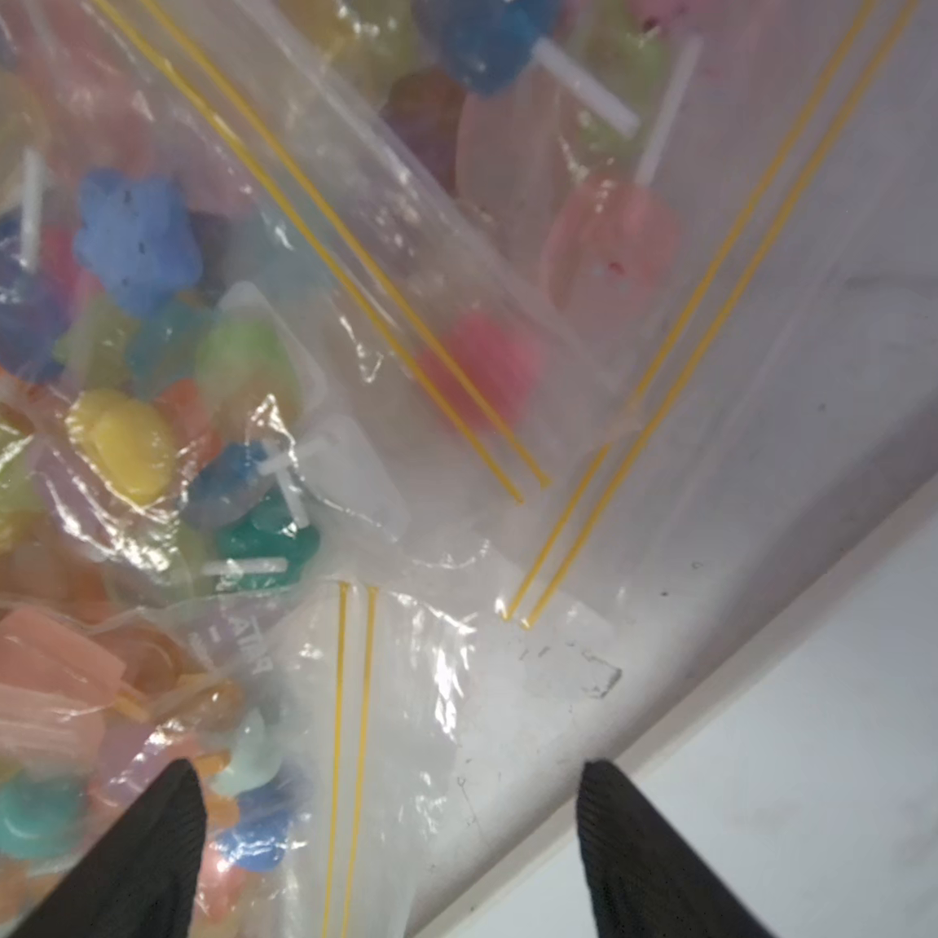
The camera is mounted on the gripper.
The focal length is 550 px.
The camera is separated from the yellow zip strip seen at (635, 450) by 11 cm.
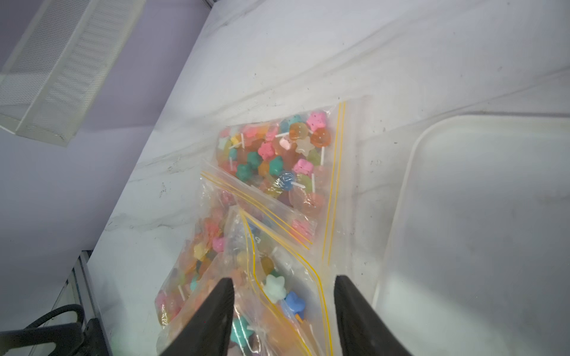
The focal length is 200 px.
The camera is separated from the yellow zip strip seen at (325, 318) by 18 cm.
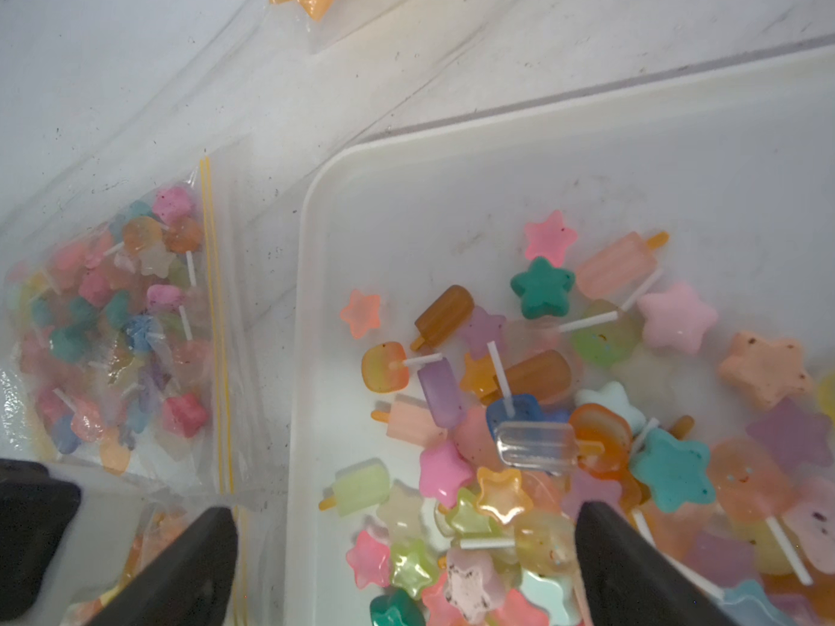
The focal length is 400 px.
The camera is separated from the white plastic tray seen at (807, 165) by 14 cm.
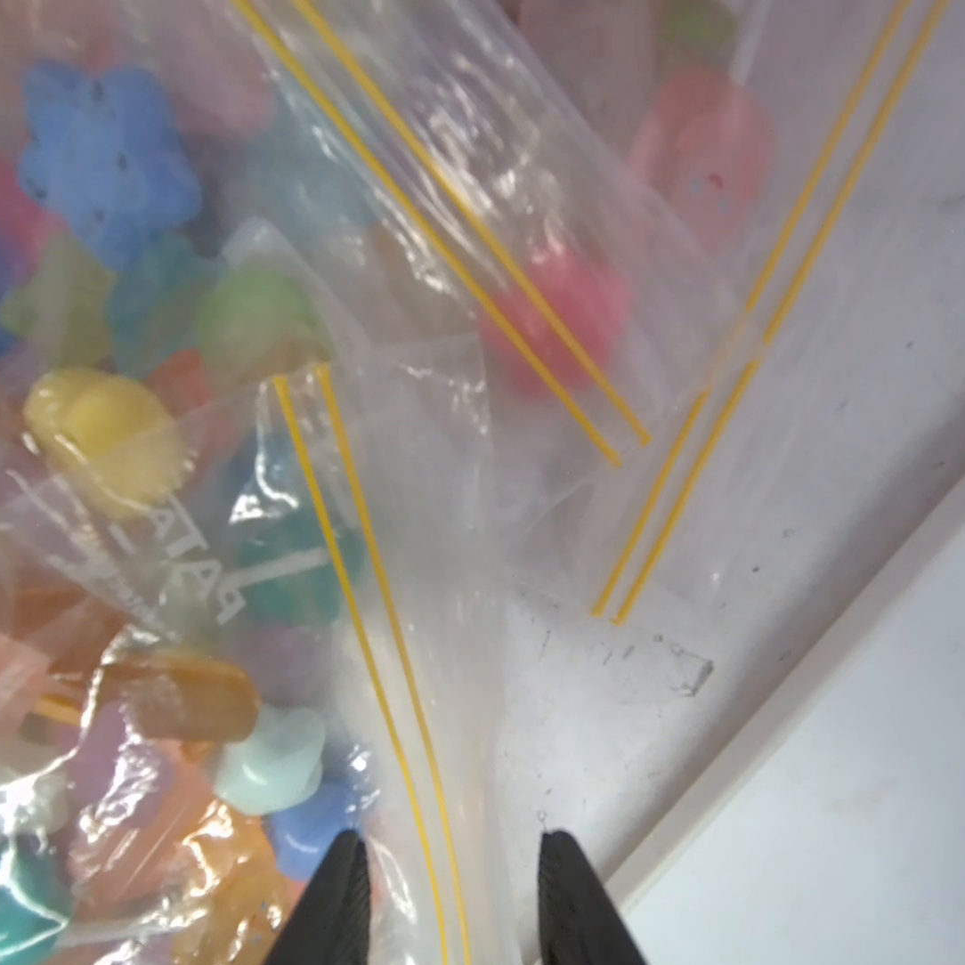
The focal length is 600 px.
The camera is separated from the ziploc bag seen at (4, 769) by 9 cm.
